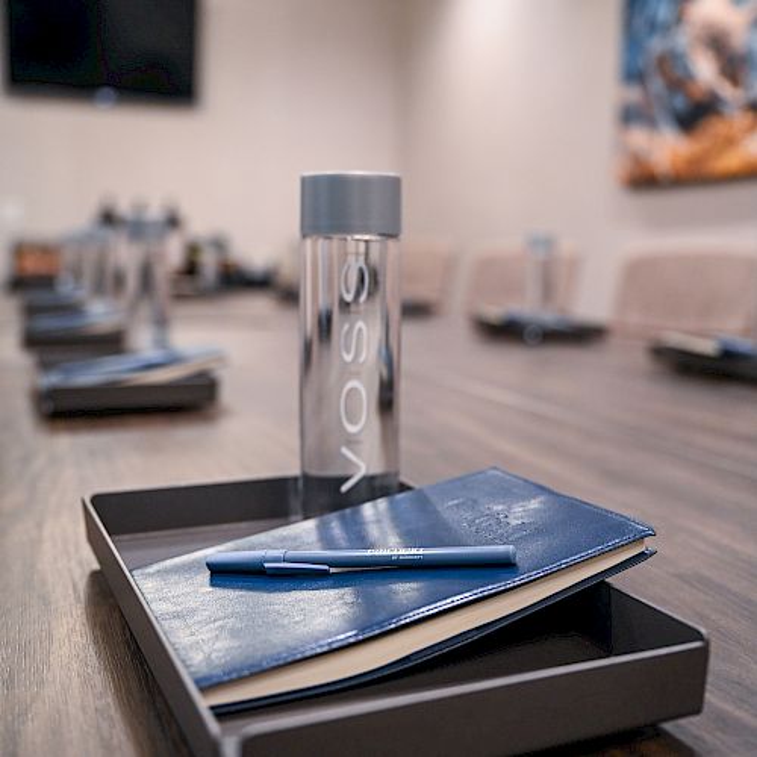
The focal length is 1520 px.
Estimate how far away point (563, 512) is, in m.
0.774
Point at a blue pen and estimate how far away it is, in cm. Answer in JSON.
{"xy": [358, 560], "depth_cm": 73.6}
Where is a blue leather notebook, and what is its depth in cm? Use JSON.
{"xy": [383, 604], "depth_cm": 69.5}
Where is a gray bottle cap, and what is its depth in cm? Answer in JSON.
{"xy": [350, 205], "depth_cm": 87.5}
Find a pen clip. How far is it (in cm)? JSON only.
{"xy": [295, 570], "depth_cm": 74.1}
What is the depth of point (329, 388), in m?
0.907
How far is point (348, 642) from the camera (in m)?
0.667
